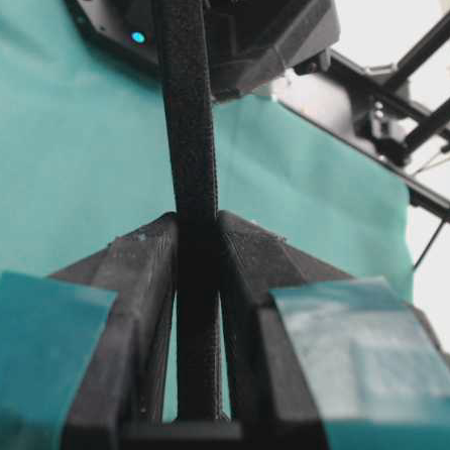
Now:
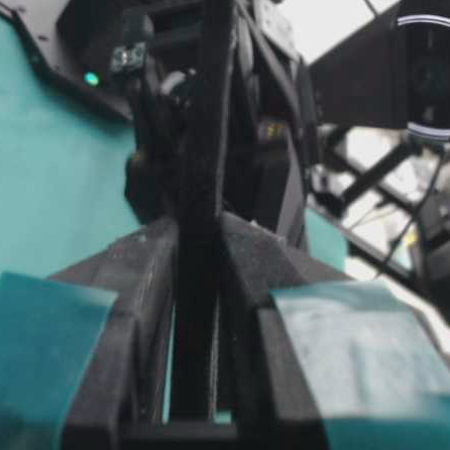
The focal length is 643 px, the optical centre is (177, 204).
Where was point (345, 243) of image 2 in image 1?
[407, 192]
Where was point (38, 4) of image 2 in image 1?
out of view
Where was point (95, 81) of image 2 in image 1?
[141, 39]
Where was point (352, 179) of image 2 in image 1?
[415, 123]
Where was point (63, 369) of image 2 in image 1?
on the gripper
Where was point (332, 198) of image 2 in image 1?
[393, 144]
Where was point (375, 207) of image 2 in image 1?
[441, 151]
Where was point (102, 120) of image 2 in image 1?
[150, 79]
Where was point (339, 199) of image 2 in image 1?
[401, 145]
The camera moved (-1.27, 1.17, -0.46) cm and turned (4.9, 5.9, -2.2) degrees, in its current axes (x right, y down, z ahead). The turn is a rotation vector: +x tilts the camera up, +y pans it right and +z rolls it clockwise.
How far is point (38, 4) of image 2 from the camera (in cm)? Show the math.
Match in image 1: out of view, so can't triangulate
Depth ≈ 63.0 cm
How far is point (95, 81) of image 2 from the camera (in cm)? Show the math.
Match in image 1: (141, 39)
Lens distortion: small
With the camera's turn undone = (141, 39) rotated by (-4.9, -5.9, 2.2) degrees = (81, 93)
Shift in x = 81 - 95 = -14 px
Pixels from centre = 81 - 177 = -96 px
Depth = (focal length × move right - pixels from centre × move ahead) / shift = (643 × (-1.27) - (-96) × (-0.46)) / (-14) = (-816.61 - 44.16) / (-14) = -860.77 / (-14) = 61.5 cm
